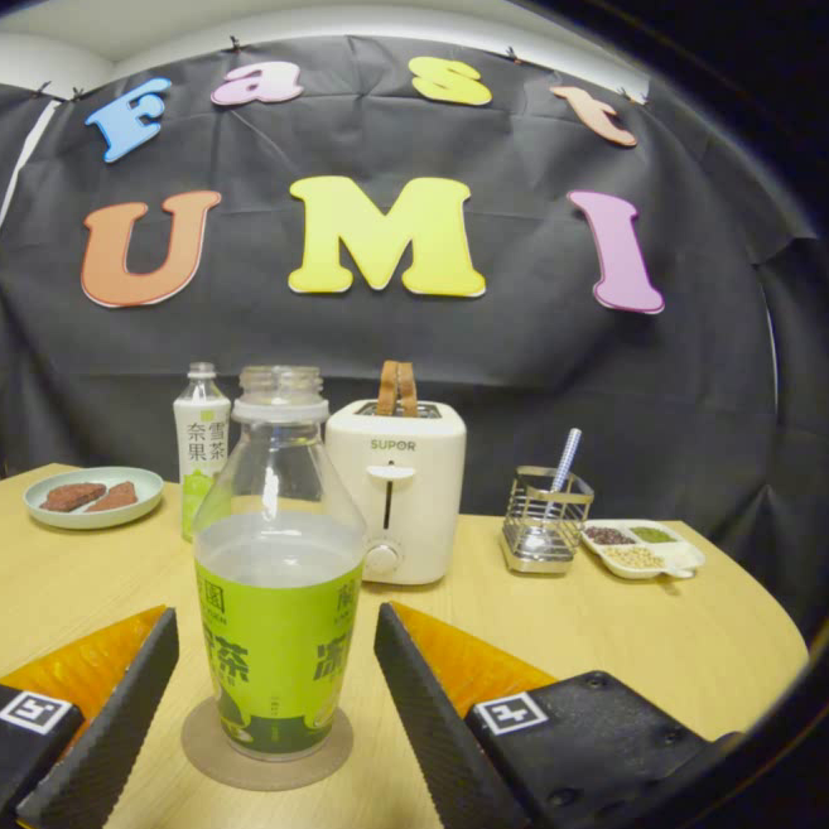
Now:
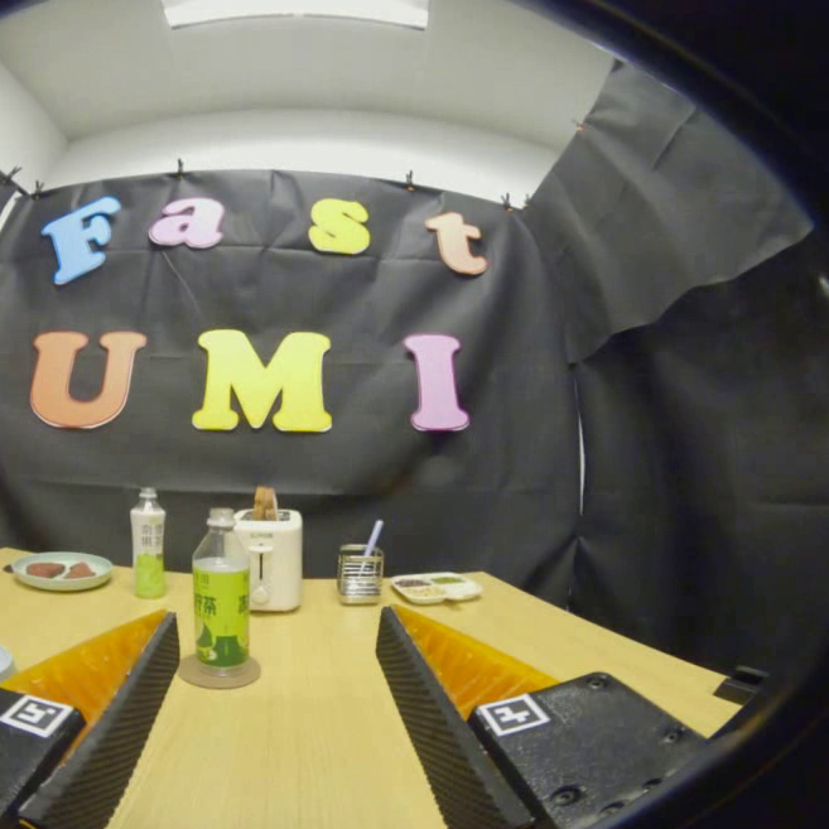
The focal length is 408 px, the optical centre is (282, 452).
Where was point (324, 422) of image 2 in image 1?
[476, 284]
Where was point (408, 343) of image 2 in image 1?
[574, 199]
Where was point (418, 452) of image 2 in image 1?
[604, 337]
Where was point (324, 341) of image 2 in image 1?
[462, 188]
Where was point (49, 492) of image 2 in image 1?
[107, 388]
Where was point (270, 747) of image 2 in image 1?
out of view
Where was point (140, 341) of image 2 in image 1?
[213, 199]
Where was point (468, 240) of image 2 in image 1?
[605, 114]
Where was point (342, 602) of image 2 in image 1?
[512, 568]
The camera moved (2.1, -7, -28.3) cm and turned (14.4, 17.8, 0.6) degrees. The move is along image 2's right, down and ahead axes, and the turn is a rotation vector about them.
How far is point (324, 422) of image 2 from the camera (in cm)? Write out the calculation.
In image 1: (476, 284)
Lens distortion: too large to triangulate
Depth by eye ≈ 93.0 cm
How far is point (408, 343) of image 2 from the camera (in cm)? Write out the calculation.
In image 1: (574, 199)
Lens distortion: too large to triangulate
Depth by eye ≈ 94.7 cm
